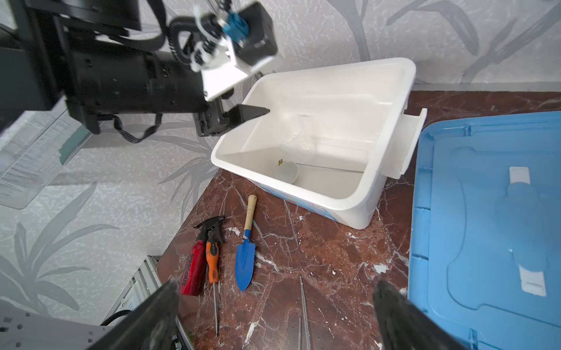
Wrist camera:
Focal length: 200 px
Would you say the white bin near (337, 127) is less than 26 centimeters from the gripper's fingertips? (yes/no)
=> No.
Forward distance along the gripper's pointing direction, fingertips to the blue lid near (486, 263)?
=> About 12.5 centimeters.
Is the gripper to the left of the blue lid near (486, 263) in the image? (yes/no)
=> Yes.
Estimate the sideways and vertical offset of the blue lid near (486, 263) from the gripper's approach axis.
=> Right: 29.2 centimeters, down: 13.1 centimeters.
